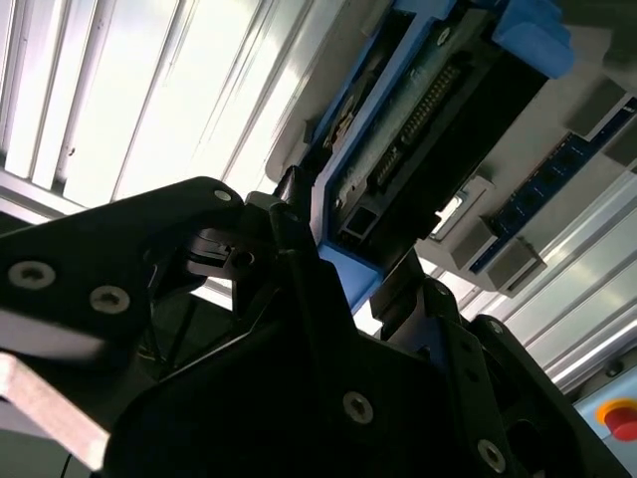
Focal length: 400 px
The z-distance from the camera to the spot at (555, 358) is 14.3 inches.
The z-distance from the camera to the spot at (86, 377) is 2.4 inches.
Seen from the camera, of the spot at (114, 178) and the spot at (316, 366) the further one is the spot at (114, 178).
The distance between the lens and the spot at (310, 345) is 2.8 inches.
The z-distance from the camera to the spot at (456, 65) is 3.7 inches.
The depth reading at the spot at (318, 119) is 9.6 inches.
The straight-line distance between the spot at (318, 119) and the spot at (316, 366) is 7.9 inches.
